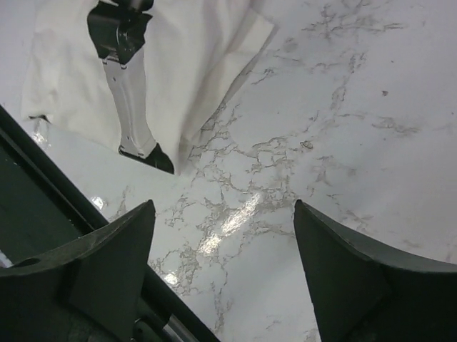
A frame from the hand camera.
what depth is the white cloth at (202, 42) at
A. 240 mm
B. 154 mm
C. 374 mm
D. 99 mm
A.
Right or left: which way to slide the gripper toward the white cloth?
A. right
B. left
B.
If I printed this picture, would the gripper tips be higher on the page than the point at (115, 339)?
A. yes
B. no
A.
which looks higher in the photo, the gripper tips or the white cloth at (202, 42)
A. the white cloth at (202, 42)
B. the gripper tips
A.
